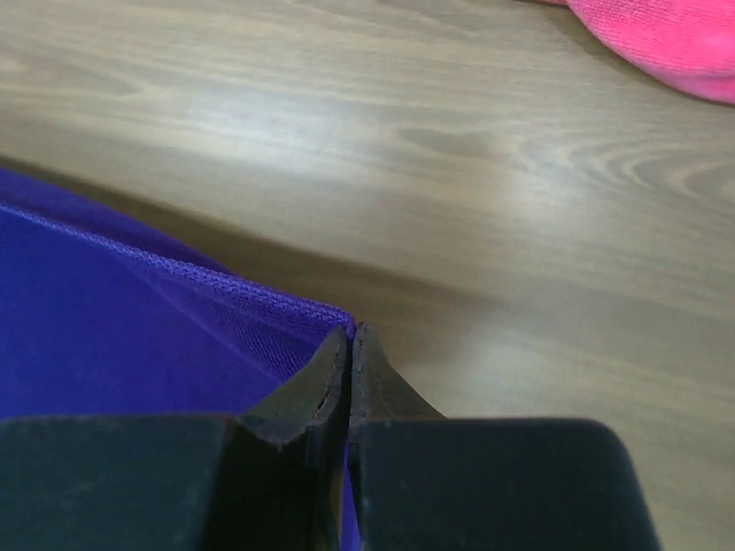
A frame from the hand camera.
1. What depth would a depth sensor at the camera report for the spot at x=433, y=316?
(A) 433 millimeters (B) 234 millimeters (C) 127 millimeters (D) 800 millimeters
B
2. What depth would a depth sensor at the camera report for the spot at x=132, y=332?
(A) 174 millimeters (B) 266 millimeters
B
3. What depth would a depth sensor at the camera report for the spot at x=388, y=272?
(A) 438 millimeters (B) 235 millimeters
B
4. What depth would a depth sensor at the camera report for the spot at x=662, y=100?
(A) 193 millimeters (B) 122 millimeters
A
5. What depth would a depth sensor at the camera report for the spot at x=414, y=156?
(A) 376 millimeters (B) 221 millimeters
B
